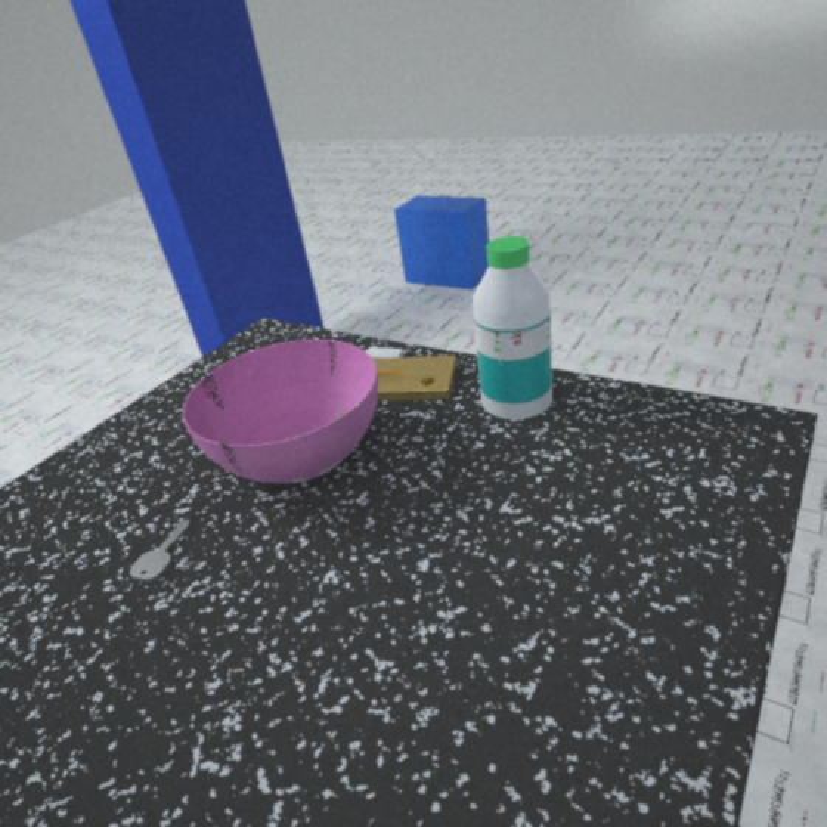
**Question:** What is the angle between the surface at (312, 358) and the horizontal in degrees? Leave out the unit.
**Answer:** 77

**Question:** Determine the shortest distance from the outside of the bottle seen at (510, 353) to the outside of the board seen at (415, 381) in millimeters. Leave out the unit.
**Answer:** 28

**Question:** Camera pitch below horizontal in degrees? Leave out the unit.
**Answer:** 34

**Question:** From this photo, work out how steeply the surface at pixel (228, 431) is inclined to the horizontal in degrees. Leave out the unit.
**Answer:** 53

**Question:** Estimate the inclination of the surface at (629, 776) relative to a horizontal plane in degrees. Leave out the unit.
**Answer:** 0

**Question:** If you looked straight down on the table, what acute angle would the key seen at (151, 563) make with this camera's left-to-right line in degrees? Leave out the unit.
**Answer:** 72

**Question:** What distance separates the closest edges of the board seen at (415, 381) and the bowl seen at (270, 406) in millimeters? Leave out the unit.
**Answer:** 26

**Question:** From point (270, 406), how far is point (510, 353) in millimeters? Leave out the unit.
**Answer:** 205

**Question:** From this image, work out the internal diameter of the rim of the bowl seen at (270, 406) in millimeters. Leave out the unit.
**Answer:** 142

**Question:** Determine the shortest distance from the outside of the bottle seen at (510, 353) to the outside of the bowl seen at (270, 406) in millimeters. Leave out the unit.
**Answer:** 82

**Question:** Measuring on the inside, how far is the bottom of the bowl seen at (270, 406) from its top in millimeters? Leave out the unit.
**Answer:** 62

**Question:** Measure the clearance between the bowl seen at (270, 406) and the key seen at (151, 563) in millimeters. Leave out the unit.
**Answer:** 45

